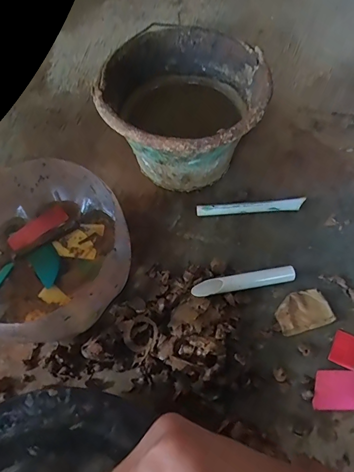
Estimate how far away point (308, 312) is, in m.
0.524
